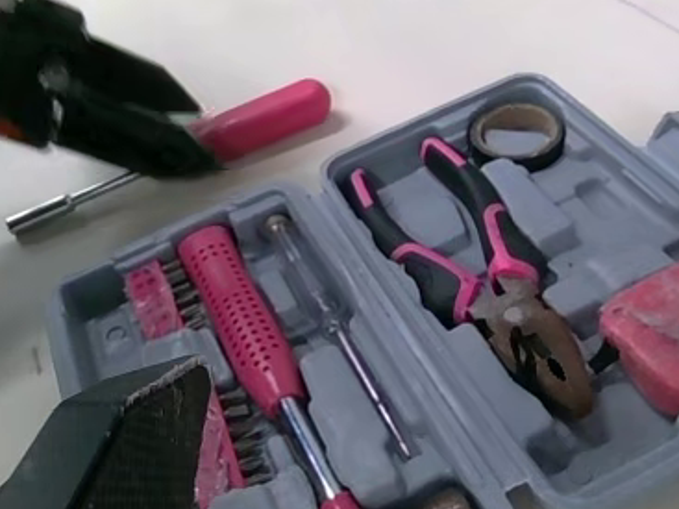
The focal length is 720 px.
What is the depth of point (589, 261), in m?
0.28
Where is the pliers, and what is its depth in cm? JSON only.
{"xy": [533, 341], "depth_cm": 25.3}
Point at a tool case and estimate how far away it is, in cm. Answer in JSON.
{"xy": [620, 211], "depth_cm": 29.4}
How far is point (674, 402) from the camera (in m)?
0.23
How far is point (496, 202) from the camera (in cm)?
29.7
